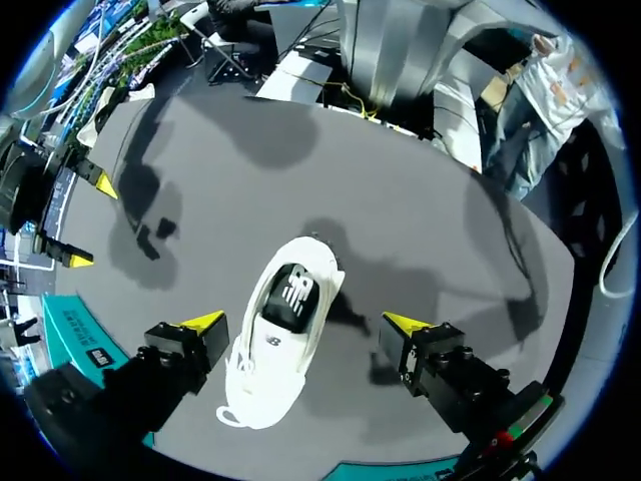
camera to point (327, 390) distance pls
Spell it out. ten inches
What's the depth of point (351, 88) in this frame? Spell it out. twenty-four inches
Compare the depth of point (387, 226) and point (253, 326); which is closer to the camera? point (253, 326)
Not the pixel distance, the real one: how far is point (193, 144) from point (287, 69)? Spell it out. twenty-two inches
